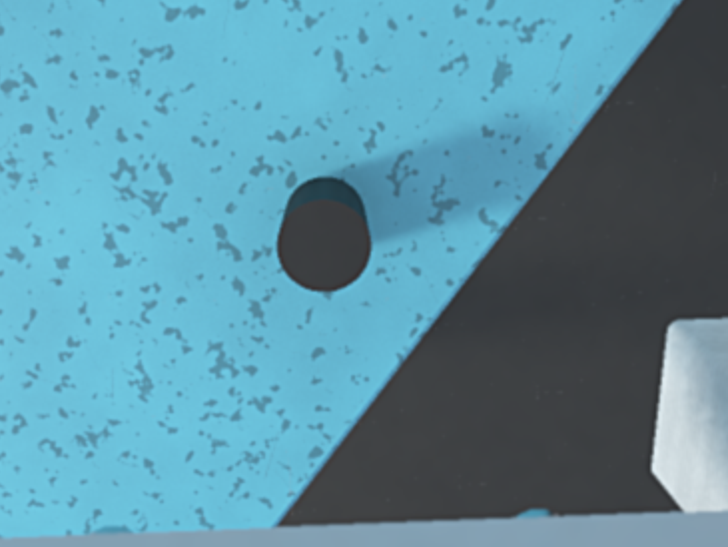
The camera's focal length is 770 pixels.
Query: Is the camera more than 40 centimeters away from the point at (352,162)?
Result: No.
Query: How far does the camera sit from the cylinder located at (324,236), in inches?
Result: 8.7 inches.
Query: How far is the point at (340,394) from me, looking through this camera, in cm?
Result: 28.1 centimeters.
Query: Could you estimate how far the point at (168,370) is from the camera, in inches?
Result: 10.9 inches.
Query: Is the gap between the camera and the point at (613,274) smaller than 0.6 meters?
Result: No.
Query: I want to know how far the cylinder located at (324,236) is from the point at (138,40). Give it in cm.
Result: 9.0 centimeters.
